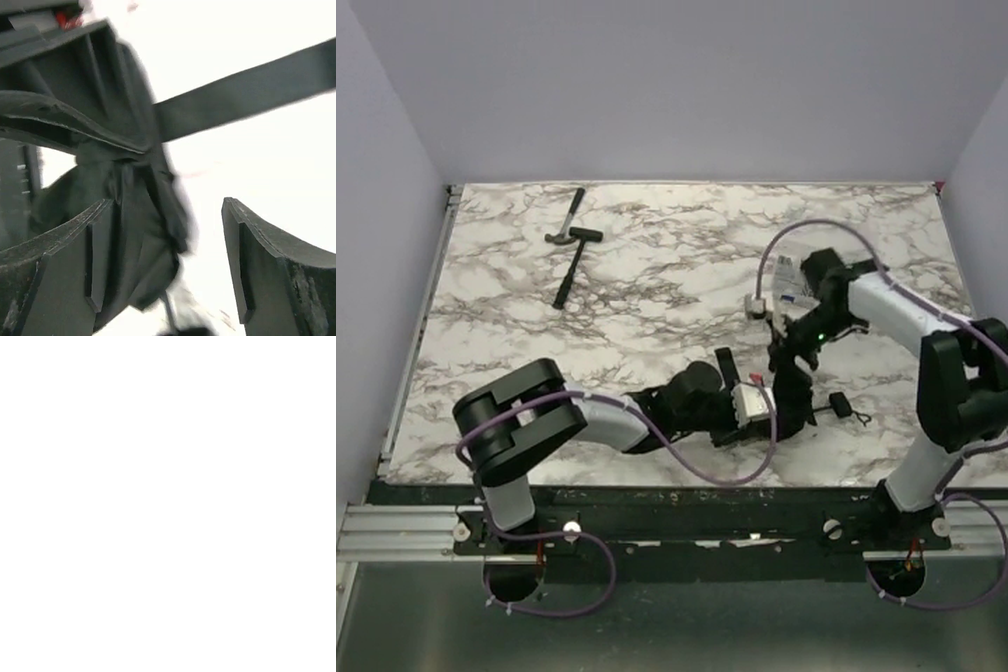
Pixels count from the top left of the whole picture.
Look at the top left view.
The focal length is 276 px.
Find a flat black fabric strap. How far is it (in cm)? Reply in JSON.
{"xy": [264, 78], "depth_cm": 18.1}
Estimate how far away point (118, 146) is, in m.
0.18
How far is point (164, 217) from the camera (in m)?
0.20
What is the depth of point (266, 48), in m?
0.18
